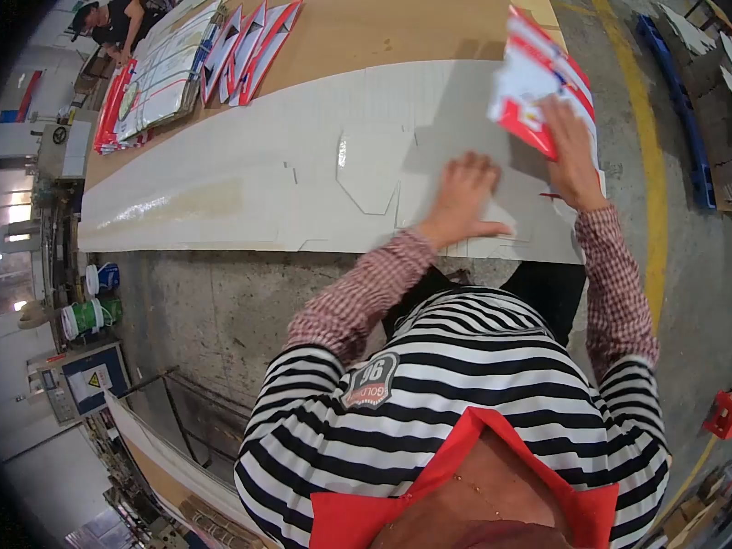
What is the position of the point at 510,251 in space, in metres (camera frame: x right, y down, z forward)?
(0.232, -0.038, 0.413)

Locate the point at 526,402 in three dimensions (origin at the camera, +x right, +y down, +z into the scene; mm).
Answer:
(122, 100, 176)

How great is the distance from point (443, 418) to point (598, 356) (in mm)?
272

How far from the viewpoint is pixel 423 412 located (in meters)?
0.19

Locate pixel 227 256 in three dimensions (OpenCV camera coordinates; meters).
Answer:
(-0.856, -0.110, 1.593)

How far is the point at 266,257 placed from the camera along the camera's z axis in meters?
1.45

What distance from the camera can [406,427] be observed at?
0.601 feet

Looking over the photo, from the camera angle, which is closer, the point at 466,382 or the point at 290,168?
the point at 466,382

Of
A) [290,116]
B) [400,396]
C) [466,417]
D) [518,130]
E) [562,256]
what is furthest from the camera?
[290,116]

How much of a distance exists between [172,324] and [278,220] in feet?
6.69

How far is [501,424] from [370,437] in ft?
0.32

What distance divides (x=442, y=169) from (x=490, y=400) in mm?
359

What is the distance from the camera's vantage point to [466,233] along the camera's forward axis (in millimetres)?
390

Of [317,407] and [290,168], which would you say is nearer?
[317,407]

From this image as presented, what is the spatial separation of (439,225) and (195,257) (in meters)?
1.85

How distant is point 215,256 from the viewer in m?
1.64

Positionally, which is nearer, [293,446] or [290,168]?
[293,446]

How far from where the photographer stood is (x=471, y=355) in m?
0.22

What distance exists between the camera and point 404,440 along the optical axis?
174 mm

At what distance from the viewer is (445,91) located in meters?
0.41

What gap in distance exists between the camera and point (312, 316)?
37.7cm

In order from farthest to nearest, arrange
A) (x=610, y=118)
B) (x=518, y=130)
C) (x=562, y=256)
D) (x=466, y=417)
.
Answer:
(x=610, y=118), (x=562, y=256), (x=518, y=130), (x=466, y=417)

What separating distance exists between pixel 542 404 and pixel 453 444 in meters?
0.08
